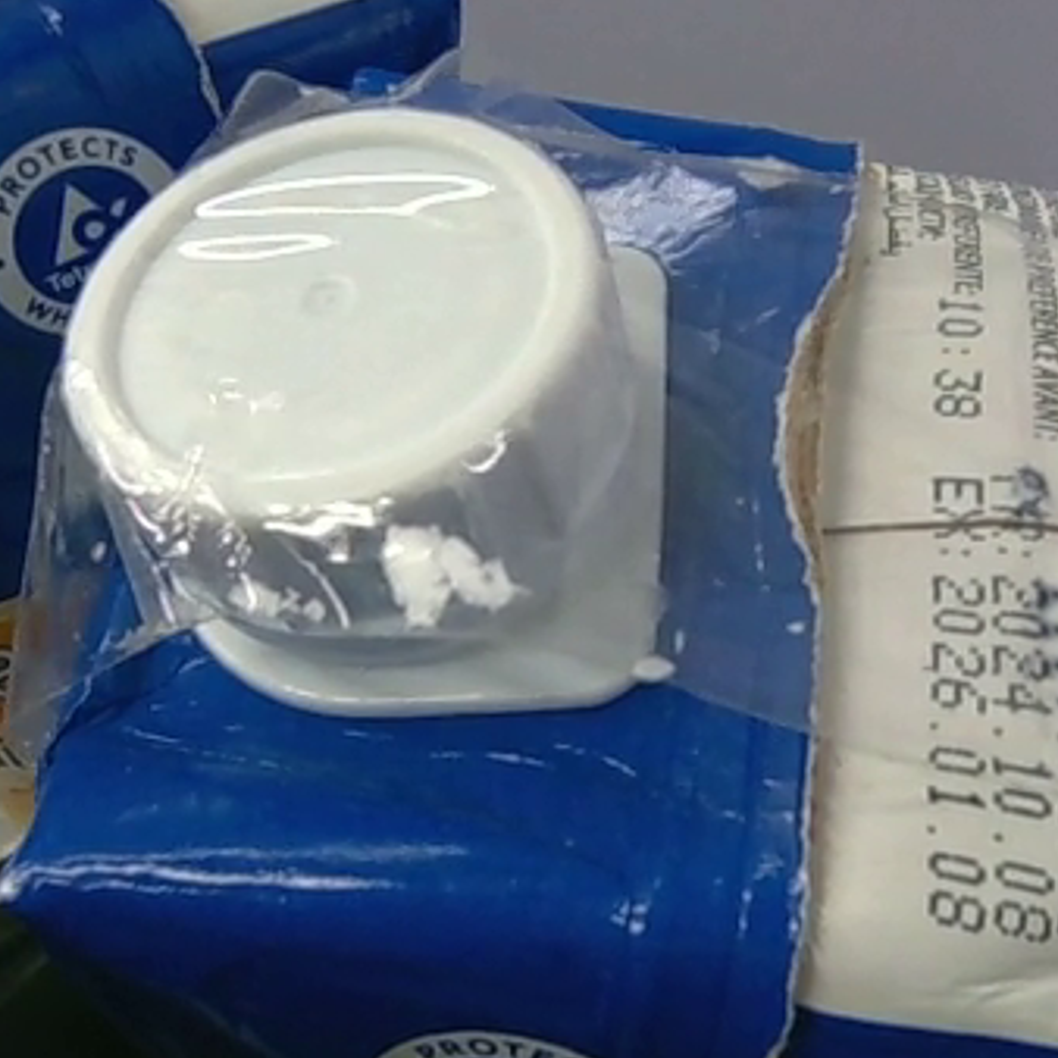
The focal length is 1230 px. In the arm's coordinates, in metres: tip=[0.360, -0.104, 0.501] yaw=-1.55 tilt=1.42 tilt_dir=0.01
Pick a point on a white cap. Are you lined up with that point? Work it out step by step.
White cap: pixel (355, 380)
Spot straight below the gripper: (614, 738)
Error right in the image ≈ -0.018 m
Error up in the image ≈ -0.020 m, ignoring height (the point only appears above the landing spot because of the viewpoint)
Image right, in the arm's axes = (cos(yaw), sin(yaw)) = (cos(-1.55), sin(-1.55)) = (0.021, -1.000)
Image up, in the arm's axes = (-sin(yaw), cos(yaw)) = (1.000, 0.021)
Move = error right × image right + error up × image up = -0.018 × (0.021, -1.000) + (-0.020) × (1.000, 0.021) = (-0.020, 0.018) m
Goal = tip + move = (0.360, -0.104) + (-0.020, 0.018) = (0.340, -0.086) m
Distance to move = √((-0.020)² + 0.018²) = 0.027 m
Lined up (within 0.02 m)? 0.027 ≥ 0.02, so no
